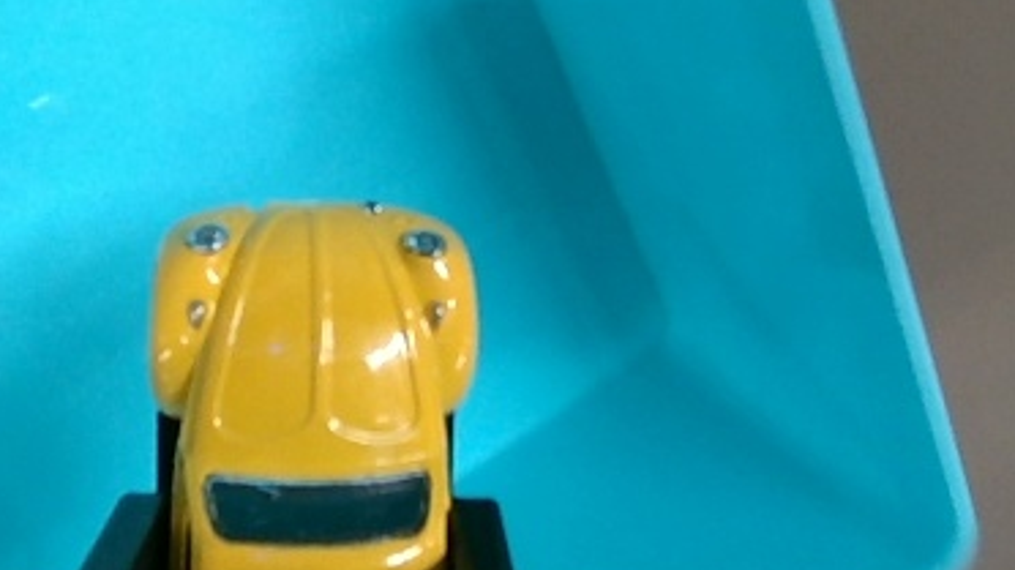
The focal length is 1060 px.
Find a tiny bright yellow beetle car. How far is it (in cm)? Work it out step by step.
Pixel: (312, 325)
Endpoints: (173, 514), (446, 514)
Apparent span = 446 - 173 = 273 px
Actual span: about 3.7 cm
Depth = focal length * actual span / apparent span = 1060 * 3.7 / 273 = 14.4 cm
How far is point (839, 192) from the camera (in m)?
0.190
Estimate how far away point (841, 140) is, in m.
0.181
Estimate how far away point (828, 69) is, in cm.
17.4
